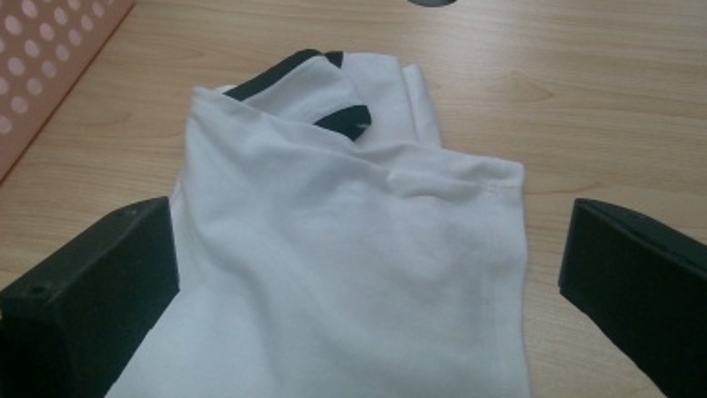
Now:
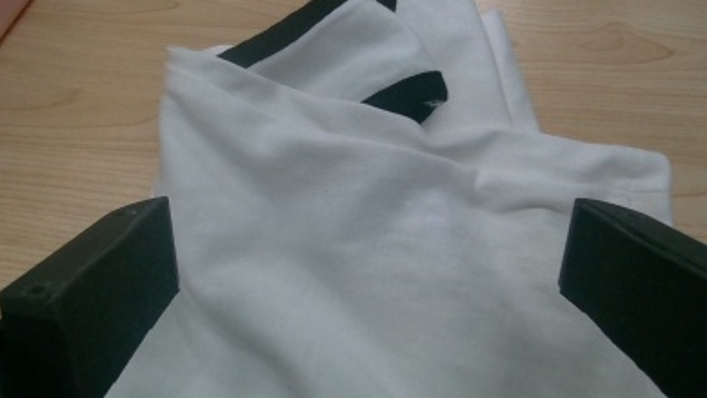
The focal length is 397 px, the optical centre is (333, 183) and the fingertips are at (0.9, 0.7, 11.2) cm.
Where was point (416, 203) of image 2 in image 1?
[344, 187]
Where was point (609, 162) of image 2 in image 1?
[479, 167]
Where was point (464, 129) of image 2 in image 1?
[383, 143]
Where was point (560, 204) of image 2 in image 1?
[443, 193]
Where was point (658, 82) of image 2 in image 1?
[537, 116]
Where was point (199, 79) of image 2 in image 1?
[211, 107]
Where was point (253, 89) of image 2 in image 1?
[244, 115]
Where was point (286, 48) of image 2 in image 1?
[267, 89]
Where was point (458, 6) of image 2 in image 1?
[386, 62]
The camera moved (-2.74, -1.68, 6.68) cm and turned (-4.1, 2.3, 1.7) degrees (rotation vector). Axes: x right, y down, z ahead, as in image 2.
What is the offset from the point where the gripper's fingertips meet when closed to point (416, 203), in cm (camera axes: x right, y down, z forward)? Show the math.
In image 1: (344, 187)
Lens distortion: small
With the camera's turn undone = (344, 187) rotated by (4.1, -2.3, -1.7) degrees = (328, 158)
Shift in x = 328 − 416 = -88 px
Pixels from centre = 328 − 333 = -5 px
Depth = (focal length × move right − pixels from centre × move ahead) / shift = (397 × (-2.74) − (-5) × 6.68) / (-88) = (-1087.78 − (-33.4)) / (-88) = -1054.38 / (-88) = 12.0 cm
Right of the camera = (x − centre x) × depth / focal length = (416 − 333) × 12.0 / 397 = 2.5 cm
Down from the camera = (y − centre y) × depth / focal length = (203 − 183) × 12.0 / 397 = 0.6 cm
From the fingertips = (right, down, depth) − fingertips = (2.5, 0.6, 12.0) − (0.9, 0.7, 11.2) = (1.6, -0.1, 0.8) cm
Between the fingers? maybe
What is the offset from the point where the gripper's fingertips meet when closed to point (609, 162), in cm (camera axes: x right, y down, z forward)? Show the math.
In image 1: (479, 167)
Lens distortion: small
With the camera's turn undone = (479, 167) rotated by (4.1, -2.3, -1.7) degrees = (461, 135)
Shift in x = 461 − 609 = -148 px
Pixels from centre = 461 − 333 = 128 px
Depth = (focal length × move right − pixels from centre × move ahead) / shift = (397 × (-2.74) − 128 × 6.68) / (-148) = (-1087.78 − 855.04) / (-148) = -1942.82 / (-148) = 13.1 cm
Right of the camera = (x − centre x) × depth / focal length = (609 − 333) × 13.1 / 397 = 9.1 cm
Down from the camera = (y − centre y) × depth / focal length = (162 − 183) × 13.1 / 397 = -0.7 cm
From the fingertips = (right, down, depth) − fingertips = (9.1, -0.7, 13.1) − (0.9, 0.7, 11.2) = (8.2, -1.4, 1.9) cm
Between the fingers? no
